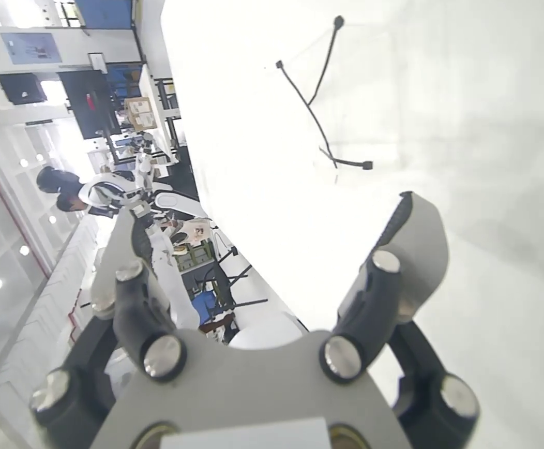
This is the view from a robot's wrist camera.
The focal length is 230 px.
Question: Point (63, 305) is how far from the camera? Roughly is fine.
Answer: 436cm

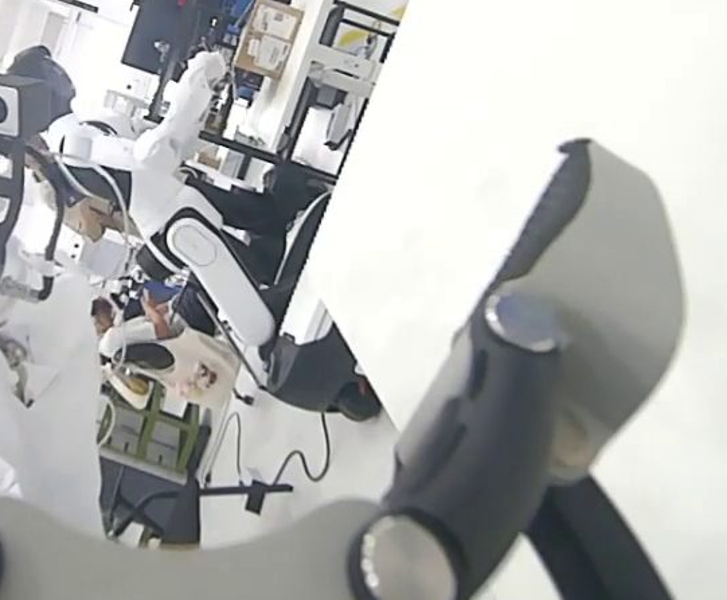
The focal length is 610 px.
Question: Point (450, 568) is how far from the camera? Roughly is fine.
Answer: 7cm

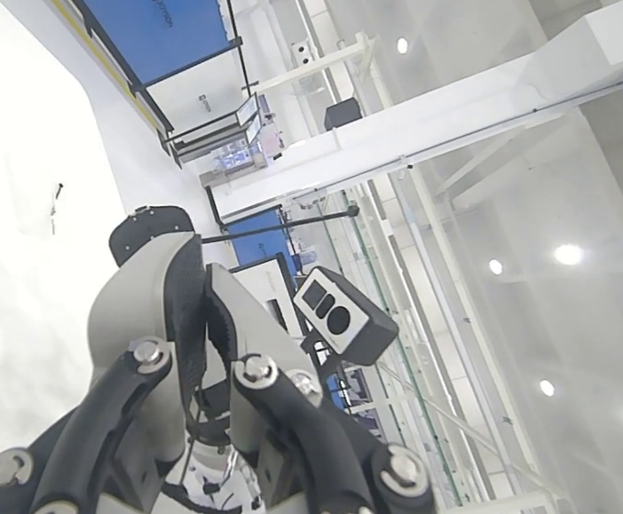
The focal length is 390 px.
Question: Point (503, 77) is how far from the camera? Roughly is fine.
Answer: 300cm

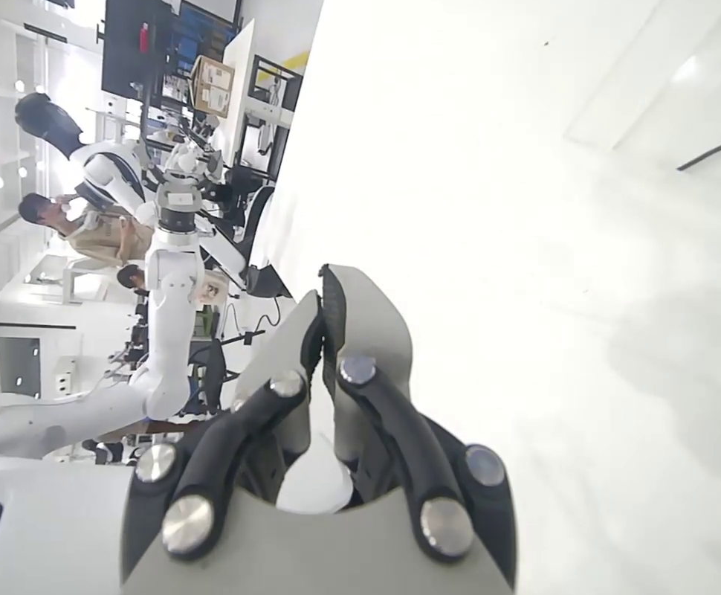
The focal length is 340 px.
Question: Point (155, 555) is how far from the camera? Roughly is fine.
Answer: 5cm

